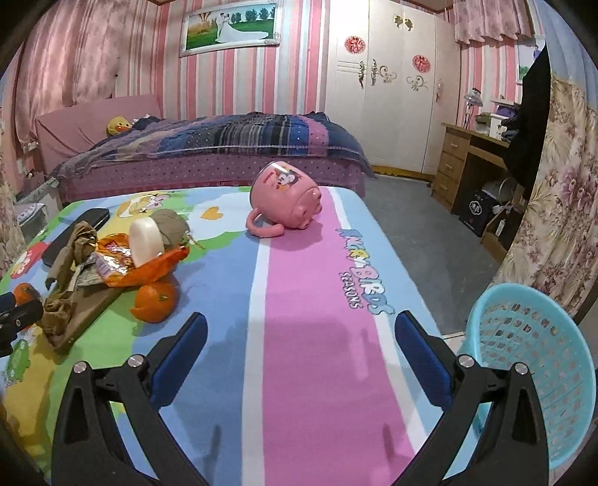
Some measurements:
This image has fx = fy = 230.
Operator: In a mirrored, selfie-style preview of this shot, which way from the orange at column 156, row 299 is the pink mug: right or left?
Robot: Left.
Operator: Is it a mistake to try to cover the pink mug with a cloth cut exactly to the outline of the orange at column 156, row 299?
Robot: Yes.
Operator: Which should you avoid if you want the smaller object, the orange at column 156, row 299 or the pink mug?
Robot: The pink mug.
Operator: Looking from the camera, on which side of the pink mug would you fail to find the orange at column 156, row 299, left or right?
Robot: Right.
